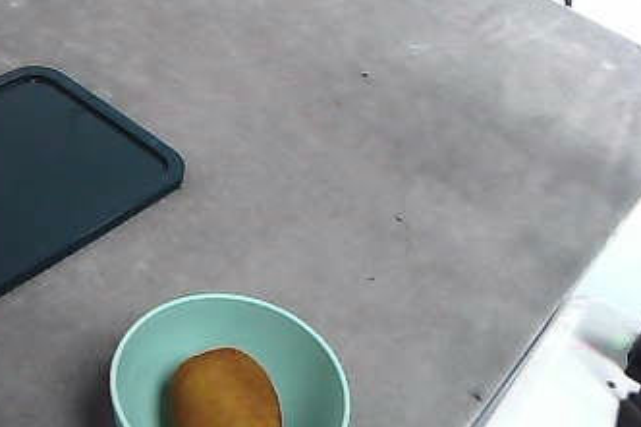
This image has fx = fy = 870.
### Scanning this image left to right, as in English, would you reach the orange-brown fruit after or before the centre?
before

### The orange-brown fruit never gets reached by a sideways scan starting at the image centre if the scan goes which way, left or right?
right

